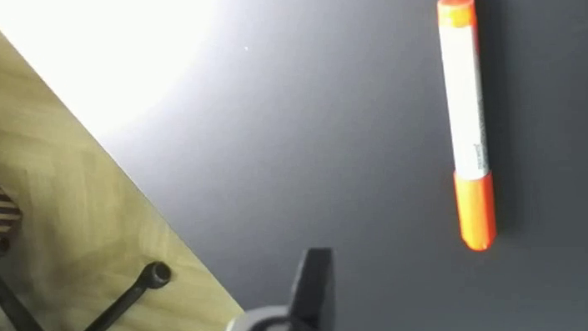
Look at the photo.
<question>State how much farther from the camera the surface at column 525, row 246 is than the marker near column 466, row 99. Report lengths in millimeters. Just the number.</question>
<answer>57</answer>
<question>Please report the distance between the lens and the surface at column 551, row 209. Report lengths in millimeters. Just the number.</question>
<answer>341</answer>
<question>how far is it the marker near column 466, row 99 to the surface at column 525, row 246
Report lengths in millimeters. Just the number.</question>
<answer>115</answer>
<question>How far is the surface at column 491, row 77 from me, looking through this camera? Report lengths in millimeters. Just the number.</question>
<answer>303</answer>
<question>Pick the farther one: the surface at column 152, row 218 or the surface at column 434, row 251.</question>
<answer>surface at column 152, row 218</answer>
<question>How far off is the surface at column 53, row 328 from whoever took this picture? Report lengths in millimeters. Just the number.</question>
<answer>1689</answer>
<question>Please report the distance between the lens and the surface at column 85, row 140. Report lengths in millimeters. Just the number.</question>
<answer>1305</answer>
